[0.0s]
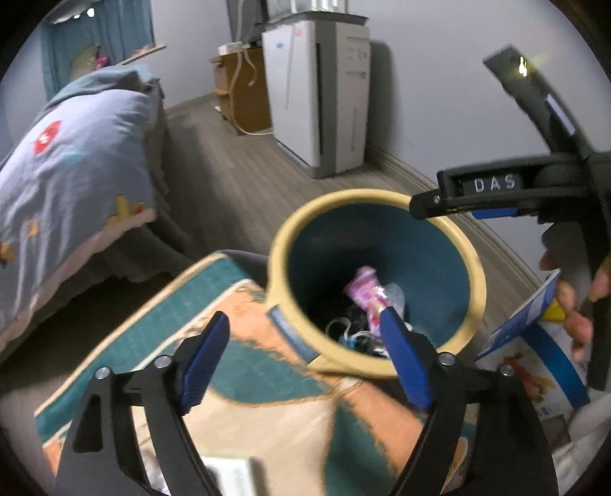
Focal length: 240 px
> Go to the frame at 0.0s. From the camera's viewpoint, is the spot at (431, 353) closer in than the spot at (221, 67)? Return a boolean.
True
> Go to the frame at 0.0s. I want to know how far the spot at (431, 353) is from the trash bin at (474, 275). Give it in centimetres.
22.5 centimeters.
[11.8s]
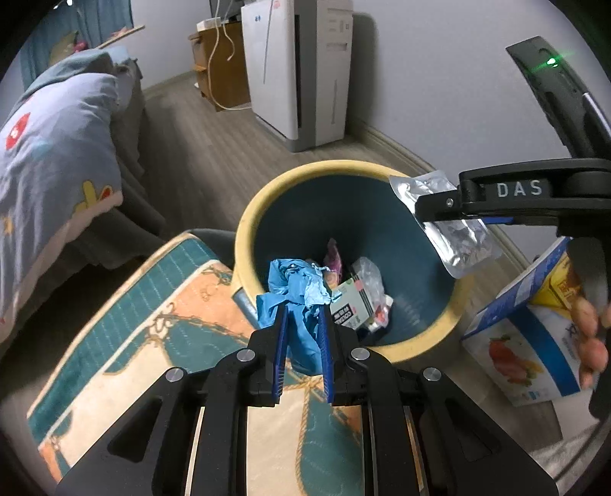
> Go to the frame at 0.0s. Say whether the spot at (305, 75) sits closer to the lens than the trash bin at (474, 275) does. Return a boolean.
False
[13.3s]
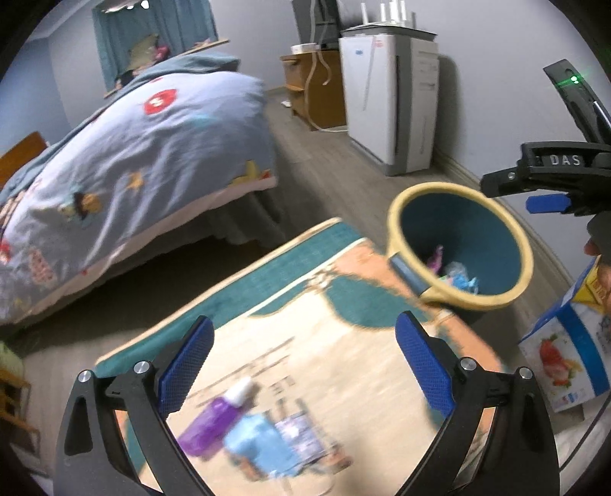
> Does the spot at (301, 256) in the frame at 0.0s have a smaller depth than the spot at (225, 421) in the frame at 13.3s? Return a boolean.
False
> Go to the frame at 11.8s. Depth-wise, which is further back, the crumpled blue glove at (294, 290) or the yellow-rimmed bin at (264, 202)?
The yellow-rimmed bin.
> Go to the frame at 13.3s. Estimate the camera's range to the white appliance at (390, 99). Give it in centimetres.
63.9 centimeters.
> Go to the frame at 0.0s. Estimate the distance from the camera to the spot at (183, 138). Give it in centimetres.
129.6 centimeters.
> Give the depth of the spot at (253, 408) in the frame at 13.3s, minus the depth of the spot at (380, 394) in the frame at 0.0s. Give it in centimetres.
3.3 centimeters.
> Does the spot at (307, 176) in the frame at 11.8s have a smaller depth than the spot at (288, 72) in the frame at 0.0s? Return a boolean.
True
